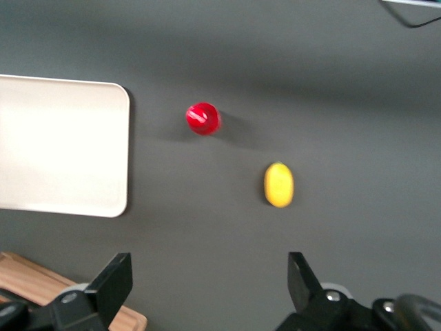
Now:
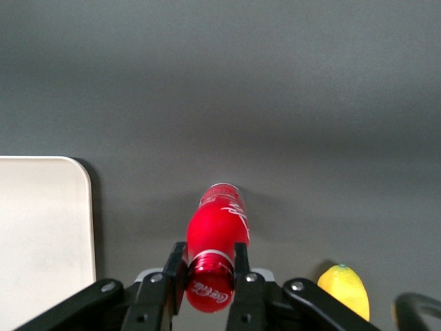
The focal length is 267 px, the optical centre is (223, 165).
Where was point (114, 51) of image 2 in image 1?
[149, 21]
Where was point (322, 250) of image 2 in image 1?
[269, 155]
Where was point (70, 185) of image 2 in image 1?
[117, 102]
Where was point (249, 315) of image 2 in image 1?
on the gripper
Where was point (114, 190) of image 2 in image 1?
[143, 107]
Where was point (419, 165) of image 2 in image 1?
[334, 106]
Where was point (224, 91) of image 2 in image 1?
[214, 50]
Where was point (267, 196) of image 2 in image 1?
[237, 117]
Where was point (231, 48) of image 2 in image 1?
[220, 23]
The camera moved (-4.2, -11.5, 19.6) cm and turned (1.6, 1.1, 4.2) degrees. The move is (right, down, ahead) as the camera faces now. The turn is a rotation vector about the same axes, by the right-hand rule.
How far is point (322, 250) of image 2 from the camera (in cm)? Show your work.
Same point in image 1: (269, 155)
Lens distortion: small
Without the rotation = (269, 155) rotated by (-1.6, -1.1, -4.2) degrees = (263, 159)
Shift in y = 159 − 250 = -91 px
Pixels from centre = 159 − 165 = -6 px
Depth = (focal length × move down − pixels from centre × move ahead) / shift = (267 × (-11.5) − (-6) × 19.6) / (-91) = (-3070.5 − (-117.6)) / (-91) = -2952.9 / (-91) = 32.4 cm
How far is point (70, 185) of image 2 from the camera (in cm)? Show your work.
Same point in image 1: (117, 102)
Lens distortion: small
Without the rotation = (117, 102) rotated by (-1.6, -1.1, -4.2) degrees = (108, 117)
Shift in y = 117 − 185 = -68 px
Pixels from centre = 117 − 165 = -48 px
Depth = (focal length × move down − pixels from centre × move ahead) / shift = (267 × (-11.5) − (-48) × 19.6) / (-68) = (-3070.5 − (-940.8)) / (-68) = -2129.7 / (-68) = 31.3 cm
